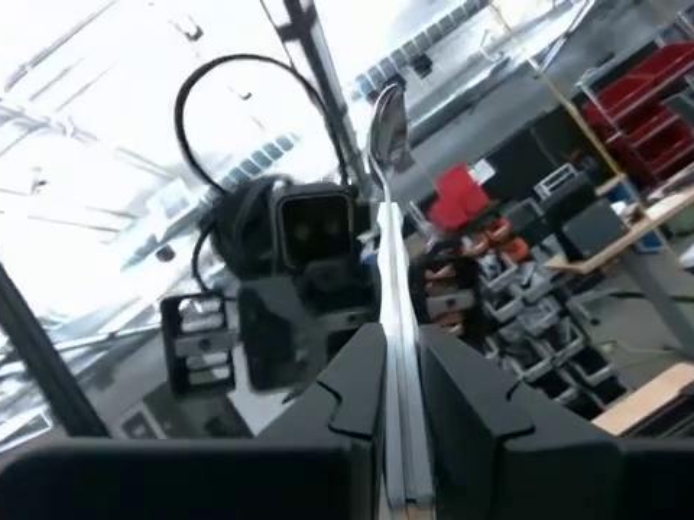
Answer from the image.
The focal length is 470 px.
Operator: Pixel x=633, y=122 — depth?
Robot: That's 3.87 m.
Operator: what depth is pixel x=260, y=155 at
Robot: About 4.08 m from the camera.
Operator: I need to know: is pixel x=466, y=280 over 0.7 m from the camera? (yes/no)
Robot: No.
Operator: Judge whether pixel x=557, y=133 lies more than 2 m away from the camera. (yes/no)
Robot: Yes.
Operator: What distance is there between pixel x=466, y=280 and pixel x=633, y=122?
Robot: About 4.43 m, straight-line.
